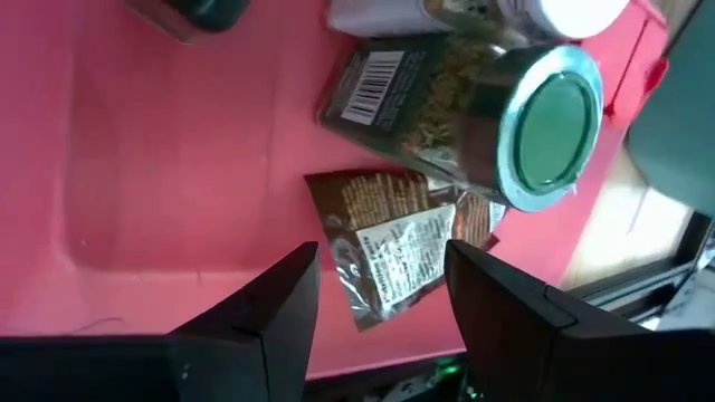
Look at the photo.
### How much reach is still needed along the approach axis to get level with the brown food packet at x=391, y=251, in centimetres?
7.5 cm

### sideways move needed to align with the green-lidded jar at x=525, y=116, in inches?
1.2 in right

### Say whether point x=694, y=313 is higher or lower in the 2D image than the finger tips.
lower

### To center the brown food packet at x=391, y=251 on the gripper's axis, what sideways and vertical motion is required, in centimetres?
0.8 cm right, 3.8 cm down

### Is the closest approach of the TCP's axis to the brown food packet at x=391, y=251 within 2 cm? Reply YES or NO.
NO

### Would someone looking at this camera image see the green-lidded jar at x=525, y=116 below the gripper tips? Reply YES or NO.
NO

